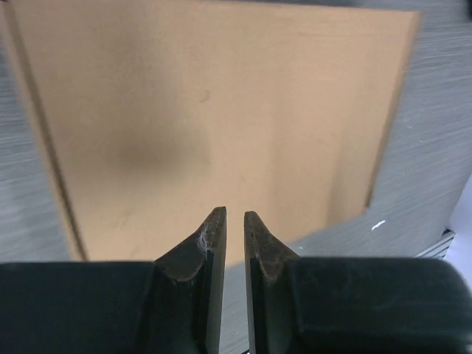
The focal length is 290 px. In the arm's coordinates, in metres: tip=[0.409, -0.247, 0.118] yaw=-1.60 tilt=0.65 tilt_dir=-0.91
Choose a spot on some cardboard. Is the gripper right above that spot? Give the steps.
Cardboard: at (174, 110)
Where the gripper would land: (178, 157)
Offset right in the image ≈ 0.000 m
Offset up in the image ≈ 0.034 m
Image right, in the arm's axes = (cos(yaw), sin(yaw)) = (cos(-1.60), sin(-1.60)) = (-0.029, -1.000)
Image up, in the arm's axes = (-sin(yaw), cos(yaw)) = (1.000, -0.029)
Move = offset right × image right + offset up × image up = 0.000 × (-0.029, -1.000) + 0.034 × (1.000, -0.029) = (0.034, -0.001) m
Goal = tip + move = (0.409, -0.247) + (0.034, -0.001) = (0.443, -0.248) m
Distance to move = √(0.034² + (-0.001)²) = 0.034 m
Lined up (within 0.02 m)? 0.034 ≥ 0.02, so no
